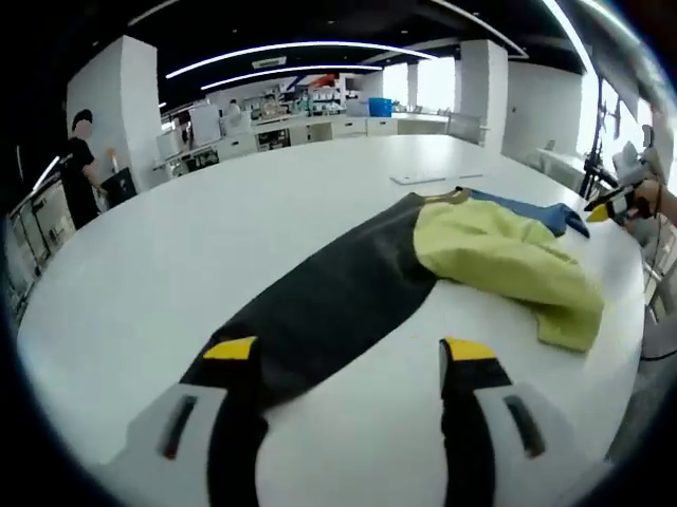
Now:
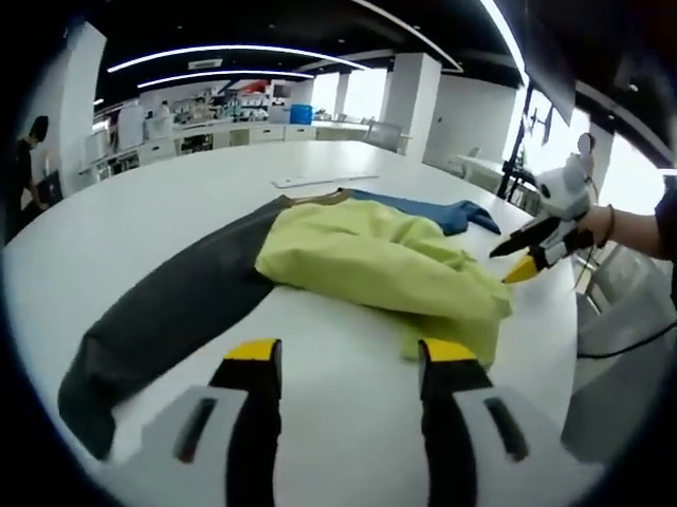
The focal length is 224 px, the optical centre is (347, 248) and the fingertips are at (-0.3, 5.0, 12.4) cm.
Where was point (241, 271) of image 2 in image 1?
[402, 267]
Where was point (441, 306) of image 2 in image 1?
[571, 298]
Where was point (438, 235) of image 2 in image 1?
[551, 237]
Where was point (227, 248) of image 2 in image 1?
[384, 244]
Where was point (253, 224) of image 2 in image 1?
[398, 221]
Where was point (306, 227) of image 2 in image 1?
[446, 226]
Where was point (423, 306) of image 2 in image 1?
[560, 298]
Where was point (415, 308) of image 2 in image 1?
[554, 300]
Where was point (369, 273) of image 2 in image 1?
[523, 270]
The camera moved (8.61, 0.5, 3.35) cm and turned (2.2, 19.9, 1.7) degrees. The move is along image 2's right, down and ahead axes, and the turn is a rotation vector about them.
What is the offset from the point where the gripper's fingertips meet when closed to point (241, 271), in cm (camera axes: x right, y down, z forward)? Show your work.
In image 1: (402, 267)
Lens distortion: too large to triangulate
Depth ≈ 20.9 cm
Right of the camera ≈ -10.8 cm
Down from the camera ≈ 2.4 cm
From the fingertips = (right, down, depth) - fingertips = (-10.8, 2.4, 20.9) - (-0.3, 5.0, 12.4) = (-10.5, -2.6, 8.5) cm
Would closing now pinch that exact spot? no
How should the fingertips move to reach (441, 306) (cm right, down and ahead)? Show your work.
In image 1: (571, 298)
Lens distortion: too large to triangulate
Depth ≈ 15.8 cm
Right of the camera ≈ 7.3 cm
Down from the camera ≈ 4.5 cm
From the fingertips = (right, down, depth) - fingertips = (7.3, 4.5, 15.8) - (-0.3, 5.0, 12.4) = (7.6, -0.5, 3.4) cm
Would closing now pinch that exact spot? no
